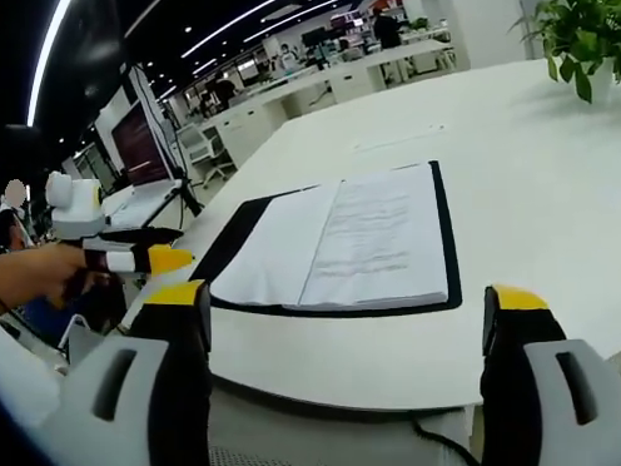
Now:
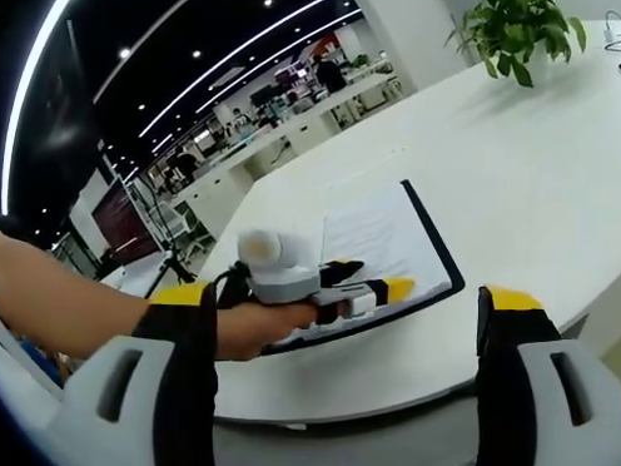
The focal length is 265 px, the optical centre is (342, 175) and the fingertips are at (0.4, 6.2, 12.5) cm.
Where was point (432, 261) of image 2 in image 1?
[435, 262]
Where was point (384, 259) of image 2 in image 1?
[388, 245]
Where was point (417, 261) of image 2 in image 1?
[420, 257]
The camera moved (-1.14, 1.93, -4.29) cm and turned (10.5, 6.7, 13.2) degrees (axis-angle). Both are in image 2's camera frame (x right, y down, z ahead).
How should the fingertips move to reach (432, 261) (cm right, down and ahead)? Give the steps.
Match in image 1: (435, 262)
Lens distortion: small
Without the rotation = (435, 262) rotated by (-10.5, -6.7, -13.2) degrees = (430, 293)
Parallax in y = 293 - 261 = 32 px
Pixels from centre = 293 - 175 = 118 px
Depth = (focal length * move down - pixels from centre * move ahead) / parallax = (265 * 1.93 - 118 * (-4.29)) / 32 = (511.45 - (-506.22)) / 32 = 1017.67 / 32 = 31.8 cm
Right of the camera: about 11.8 cm
Down from the camera: about 11.2 cm
Offset = (right, down, depth) - fingertips = (11.8, 11.2, 31.8) - (0.4, 6.2, 12.5) = (11.4, 5.0, 19.3) cm
Is that point where the fingertips would close? no
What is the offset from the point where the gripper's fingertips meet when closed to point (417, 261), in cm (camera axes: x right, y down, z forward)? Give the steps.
Match in image 1: (420, 257)
Lens distortion: small
Without the rotation = (420, 257) rotated by (-10.5, -6.7, -13.2) degrees = (414, 292)
Parallax in y = 292 - 261 = 31 px
Pixels from centre = 292 - 175 = 117 px
Depth = (focal length * move down - pixels from centre * move ahead) / parallax = (265 * 1.93 - 117 * (-4.29)) / 31 = (511.45 - (-501.93)) / 31 = 1013.38 / 31 = 32.7 cm
Right of the camera: about 9.9 cm
Down from the camera: about 11.3 cm
Offset = (right, down, depth) - fingertips = (9.9, 11.3, 32.7) - (0.4, 6.2, 12.5) = (9.5, 5.1, 20.2) cm
Is that point where the fingertips would close? no
